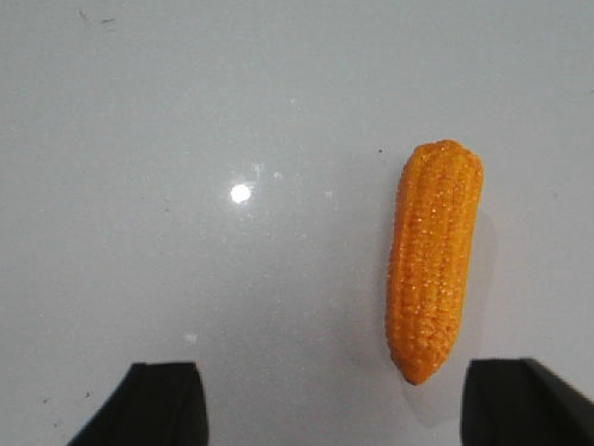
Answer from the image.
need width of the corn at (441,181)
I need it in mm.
approximately 39 mm

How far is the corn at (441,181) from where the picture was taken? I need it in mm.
approximately 319 mm

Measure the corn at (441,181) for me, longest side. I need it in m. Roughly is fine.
approximately 0.13 m

